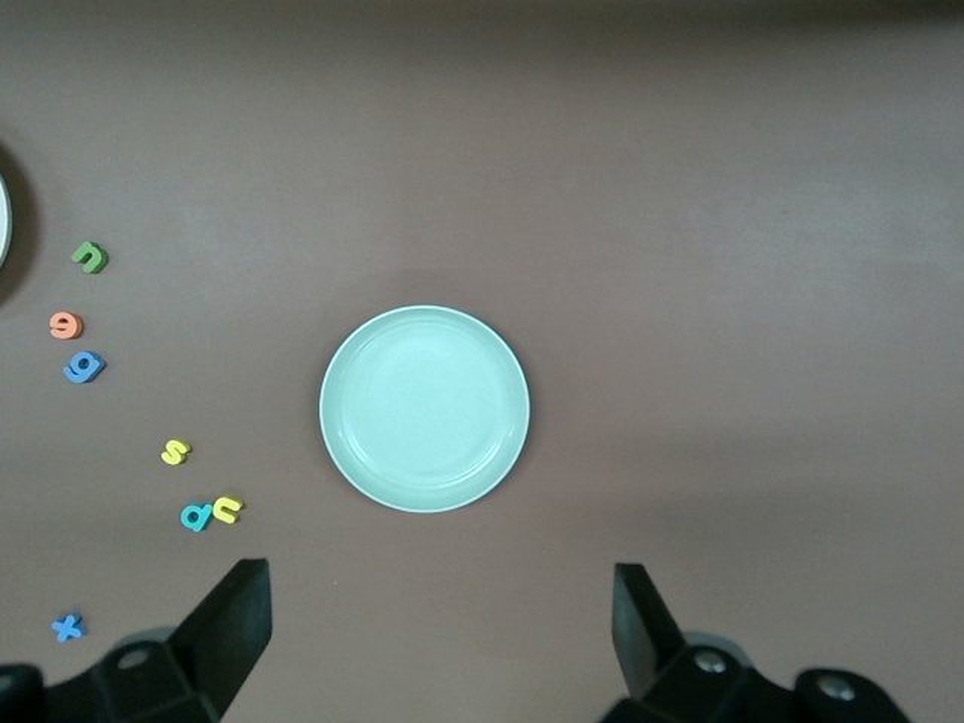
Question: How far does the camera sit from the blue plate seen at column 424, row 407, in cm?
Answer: 57.3

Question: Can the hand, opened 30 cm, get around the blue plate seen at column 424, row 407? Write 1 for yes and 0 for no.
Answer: 1

